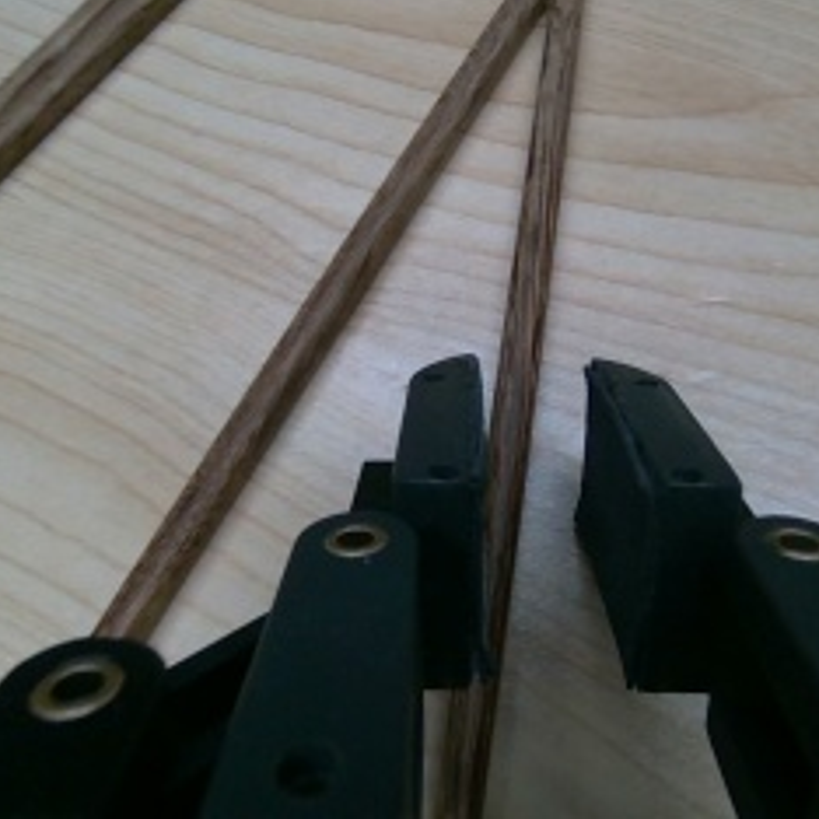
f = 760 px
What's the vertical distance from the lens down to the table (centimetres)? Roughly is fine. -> 11 cm
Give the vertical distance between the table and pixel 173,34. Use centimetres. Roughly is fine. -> 0 cm
